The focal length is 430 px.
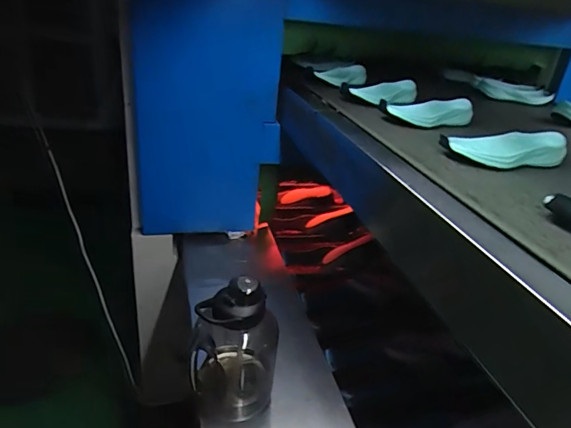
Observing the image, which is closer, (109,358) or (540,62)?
(540,62)

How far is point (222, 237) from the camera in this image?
119.5cm

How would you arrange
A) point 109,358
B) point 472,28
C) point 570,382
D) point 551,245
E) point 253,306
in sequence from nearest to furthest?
point 551,245
point 253,306
point 570,382
point 472,28
point 109,358

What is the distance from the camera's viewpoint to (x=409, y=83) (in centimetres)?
94.4

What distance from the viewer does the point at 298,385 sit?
75.4 centimetres

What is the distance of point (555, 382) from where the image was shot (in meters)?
0.706

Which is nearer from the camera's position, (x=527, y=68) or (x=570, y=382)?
(x=570, y=382)

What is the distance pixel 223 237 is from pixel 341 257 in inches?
13.05

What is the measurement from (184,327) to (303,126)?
75.4 centimetres

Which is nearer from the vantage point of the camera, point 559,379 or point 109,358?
point 559,379

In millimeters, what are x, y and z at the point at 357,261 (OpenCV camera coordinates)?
(193, 128, 1155)

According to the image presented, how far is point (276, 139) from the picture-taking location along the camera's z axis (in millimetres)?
1090

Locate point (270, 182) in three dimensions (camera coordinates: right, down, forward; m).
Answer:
(-0.041, -0.087, 1.201)

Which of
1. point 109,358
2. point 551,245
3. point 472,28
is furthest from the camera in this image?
point 109,358

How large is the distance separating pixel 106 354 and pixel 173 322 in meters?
0.474

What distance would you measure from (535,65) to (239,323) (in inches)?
46.00

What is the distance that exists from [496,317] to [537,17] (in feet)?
2.947

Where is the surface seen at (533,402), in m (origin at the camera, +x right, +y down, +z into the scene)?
(0.419, 0.319, 0.716)

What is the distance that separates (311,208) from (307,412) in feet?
2.894

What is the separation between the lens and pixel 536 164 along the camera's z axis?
0.618 metres

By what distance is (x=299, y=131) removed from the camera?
0.863 metres

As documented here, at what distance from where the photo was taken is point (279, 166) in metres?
1.125

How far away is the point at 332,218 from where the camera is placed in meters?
1.383
